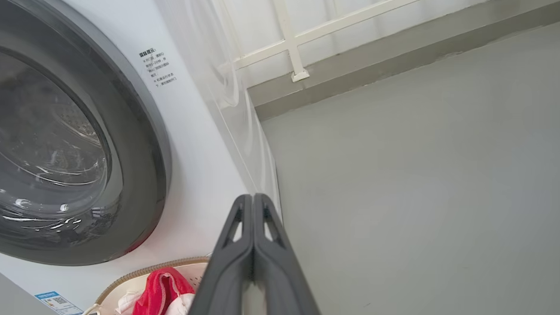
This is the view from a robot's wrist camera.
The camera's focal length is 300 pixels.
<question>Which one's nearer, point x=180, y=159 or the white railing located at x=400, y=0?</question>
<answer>point x=180, y=159</answer>
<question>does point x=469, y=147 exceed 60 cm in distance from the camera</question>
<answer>yes</answer>
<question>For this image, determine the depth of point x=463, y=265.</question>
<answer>53 cm</answer>
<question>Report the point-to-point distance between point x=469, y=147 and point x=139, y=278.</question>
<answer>82 cm</answer>
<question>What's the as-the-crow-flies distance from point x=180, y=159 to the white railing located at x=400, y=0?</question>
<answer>117 cm</answer>
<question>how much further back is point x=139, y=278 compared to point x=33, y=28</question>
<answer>26 cm</answer>
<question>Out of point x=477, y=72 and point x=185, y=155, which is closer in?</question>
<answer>point x=185, y=155</answer>
